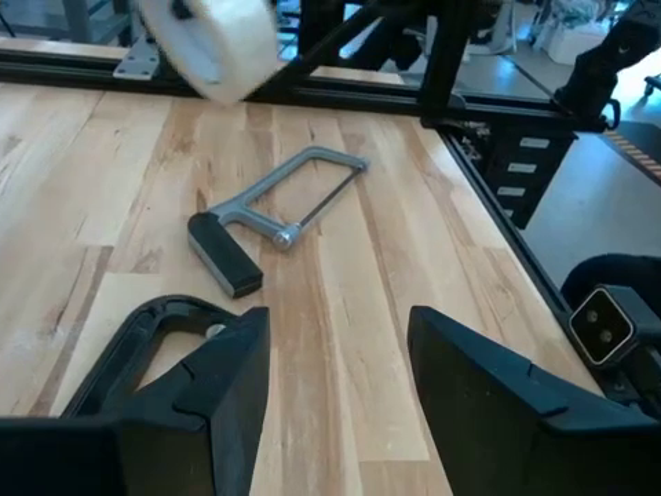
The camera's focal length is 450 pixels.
Nearer to camera: the spot at pixel (201, 137), or the spot at pixel (346, 430)?
spot at pixel (346, 430)
How far does the spot at pixel (0, 240) lie from the point of view of this shot, in millimetres?
343
Which one is more distant from the lens: the spot at pixel (654, 269) or the spot at pixel (80, 240)?
spot at pixel (654, 269)
The spot at pixel (121, 93) or the spot at pixel (64, 346): which one is farther away from the camera?
spot at pixel (121, 93)
